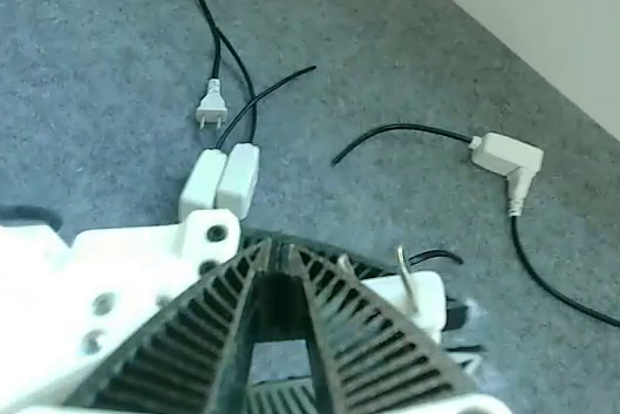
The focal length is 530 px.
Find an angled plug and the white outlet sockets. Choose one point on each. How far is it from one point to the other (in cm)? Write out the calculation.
Angled plug: at (505, 154), depth: about 42.5 cm
White outlet sockets: at (224, 183), depth: about 35.5 cm
Gap in the image plane: about 21.4 cm
Depth gap = 42.5 - 35.5 = 7.0 cm
Straight-line distance = sqrt(gap in the image plane^2 + depth gap^2) = sqrt(21.4^2 + 7.0^2) = 22.5 cm
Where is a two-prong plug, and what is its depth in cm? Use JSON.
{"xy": [212, 112], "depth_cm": 40.8}
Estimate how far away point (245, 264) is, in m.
0.121
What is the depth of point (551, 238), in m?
0.413
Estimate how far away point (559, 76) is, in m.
0.512
